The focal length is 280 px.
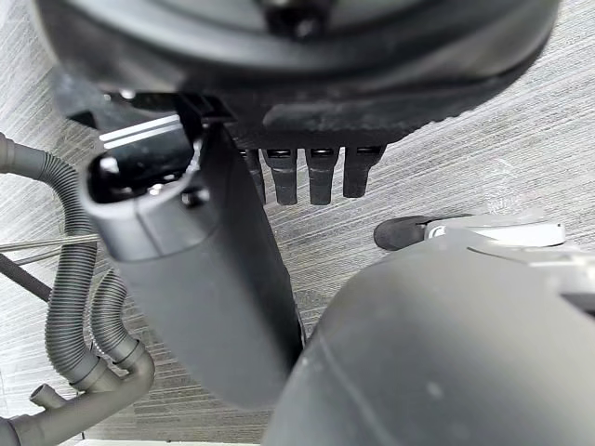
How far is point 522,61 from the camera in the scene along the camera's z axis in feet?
0.168

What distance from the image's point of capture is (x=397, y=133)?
85mm

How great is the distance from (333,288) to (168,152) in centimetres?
59.4

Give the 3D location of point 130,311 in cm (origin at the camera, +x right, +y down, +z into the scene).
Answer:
(-51.2, 25.0, 82.9)

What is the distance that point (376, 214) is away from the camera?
22.87 inches

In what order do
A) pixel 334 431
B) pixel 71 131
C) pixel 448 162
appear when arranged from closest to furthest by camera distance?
1. pixel 334 431
2. pixel 448 162
3. pixel 71 131

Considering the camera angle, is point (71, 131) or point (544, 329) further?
point (71, 131)

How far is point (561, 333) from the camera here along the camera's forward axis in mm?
78

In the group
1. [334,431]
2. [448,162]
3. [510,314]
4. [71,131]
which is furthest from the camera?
[71,131]

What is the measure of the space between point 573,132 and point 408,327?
598mm

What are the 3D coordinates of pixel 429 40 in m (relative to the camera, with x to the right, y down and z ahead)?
(0.019, -0.029, 0.042)

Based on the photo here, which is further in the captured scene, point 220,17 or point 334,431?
point 334,431

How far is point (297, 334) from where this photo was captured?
0.077 metres

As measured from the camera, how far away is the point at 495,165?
502 millimetres

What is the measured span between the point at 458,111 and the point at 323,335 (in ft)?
0.230

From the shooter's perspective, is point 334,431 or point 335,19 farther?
point 334,431

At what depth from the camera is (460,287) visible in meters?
0.099

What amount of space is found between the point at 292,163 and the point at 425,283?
79 millimetres

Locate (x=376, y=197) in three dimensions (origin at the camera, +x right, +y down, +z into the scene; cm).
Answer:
(15.2, -6.3, 58.1)

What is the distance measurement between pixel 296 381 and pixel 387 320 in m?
0.034

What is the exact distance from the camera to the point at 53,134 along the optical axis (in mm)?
1054

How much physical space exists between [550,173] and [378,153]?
0.535 m

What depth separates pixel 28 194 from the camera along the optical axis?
3.348ft
